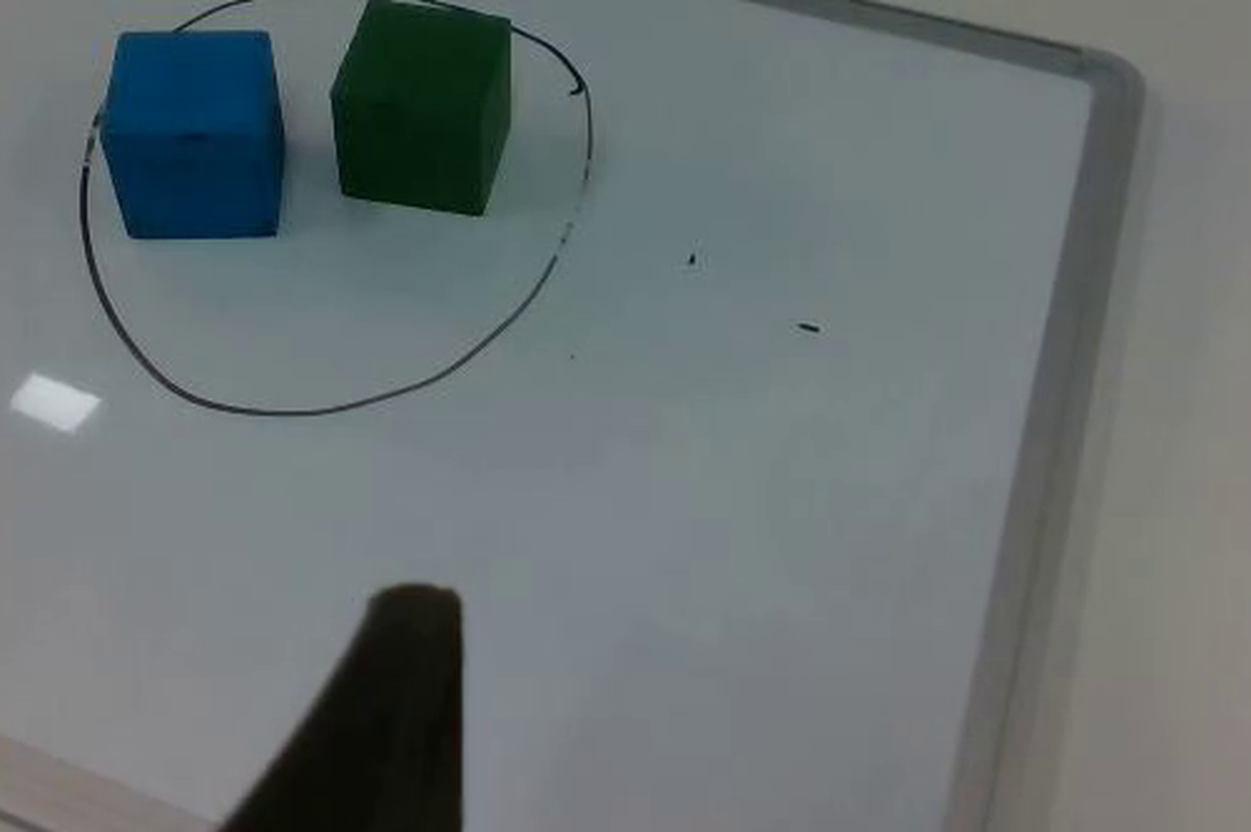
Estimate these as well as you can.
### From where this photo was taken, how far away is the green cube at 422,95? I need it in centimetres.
47.4 centimetres

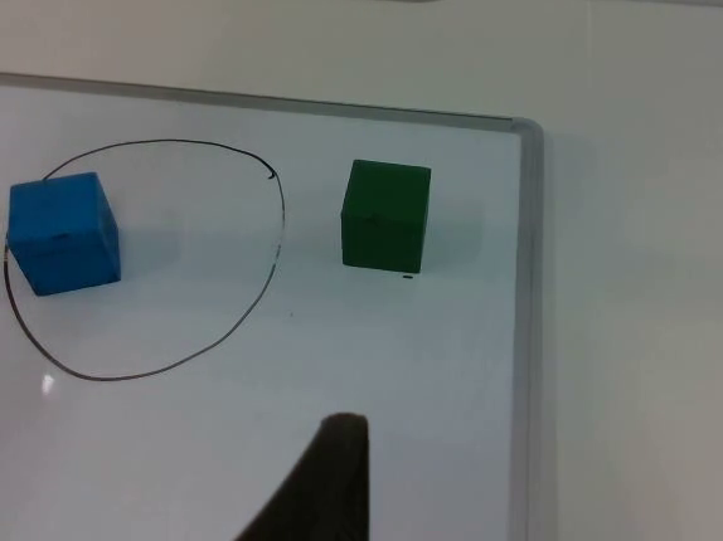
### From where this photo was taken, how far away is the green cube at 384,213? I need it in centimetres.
44.7 centimetres

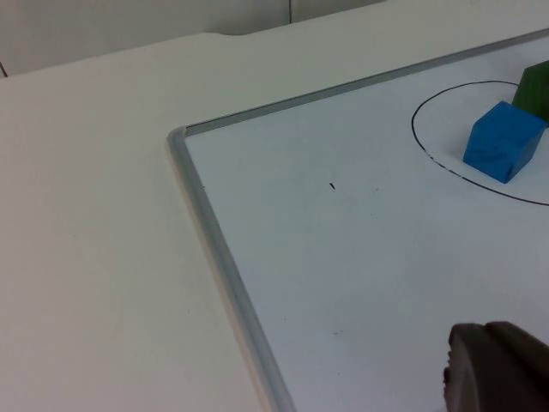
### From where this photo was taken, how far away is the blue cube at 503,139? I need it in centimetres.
49.6 centimetres

